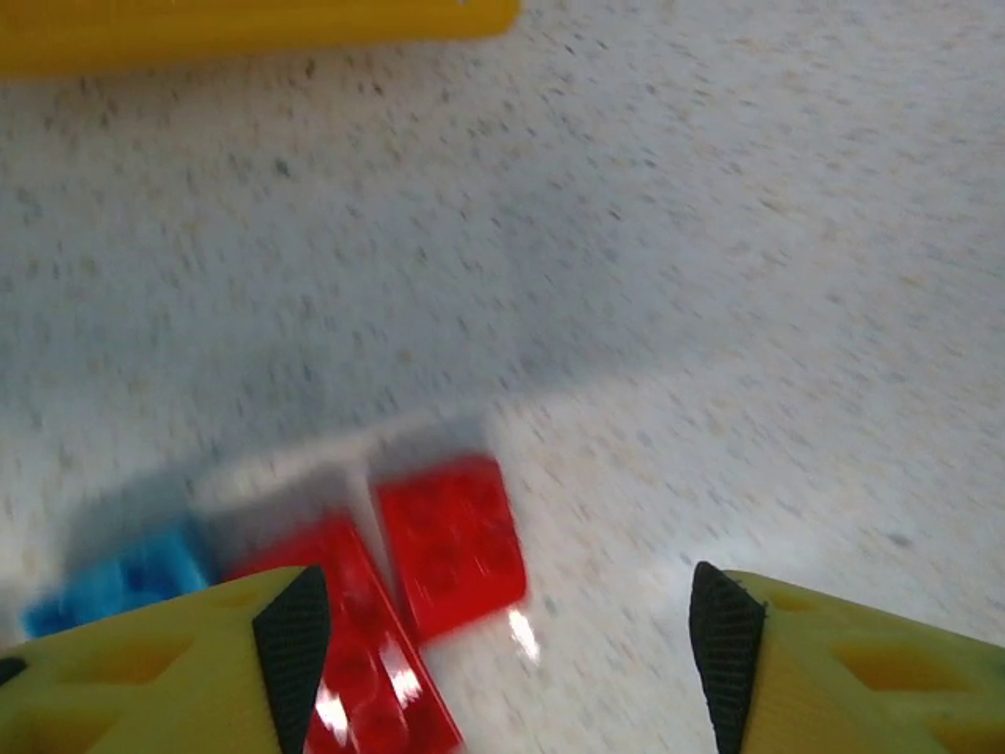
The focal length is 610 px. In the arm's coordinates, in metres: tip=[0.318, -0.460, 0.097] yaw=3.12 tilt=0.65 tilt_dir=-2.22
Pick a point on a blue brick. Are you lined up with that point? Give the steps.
Blue brick: pixel (165, 566)
Spot straight below the gripper: (412, 526)
Gap right in the picture ≈ -0.055 m
Gap up in the picture ≈ -0.007 m
Picture right, in the arm's axes = (cos(yaw), sin(yaw)) = (cos(3.12), sin(3.12)) = (-1.000, 0.022)
Picture up, in the arm's axes = (-sin(yaw), cos(yaw)) = (-0.022, -1.000)
Move = gap right × picture right + gap up × picture up = -0.055 × (-1.000, 0.022) + (-0.007) × (-0.022, -1.000) = (0.055, 0.006) m
New position = tip + move = (0.318, -0.460) + (0.055, 0.006) = (0.373, -0.454) m
Distance to move = √(0.055² + 0.006²) = 0.055 m
Lined up (within 0.02 m)? 0.055 ≥ 0.02, so no
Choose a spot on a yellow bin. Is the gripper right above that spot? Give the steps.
Yellow bin: pixel (47, 35)
Spot straight below the gripper: (412, 526)
Gap right in the picture ≈ -0.074 m
Gap up in the picture ≈ 0.098 m
Picture right, in the arm's axes = (cos(yaw), sin(yaw)) = (cos(3.12), sin(3.12)) = (-1.000, 0.022)
Picture up, in the arm's axes = (-sin(yaw), cos(yaw)) = (-0.022, -1.000)
Move = gap right × picture right + gap up × picture up = -0.074 × (-1.000, 0.022) + 0.098 × (-0.022, -1.000) = (0.072, -0.100) m
New position = tip + move = (0.318, -0.460) + (0.072, -0.100) = (0.390, -0.560) m
Distance to move = √(0.072² + (-0.100)²) = 0.123 m
Lined up (within 0.02 m)? 0.123 ≥ 0.02, so no
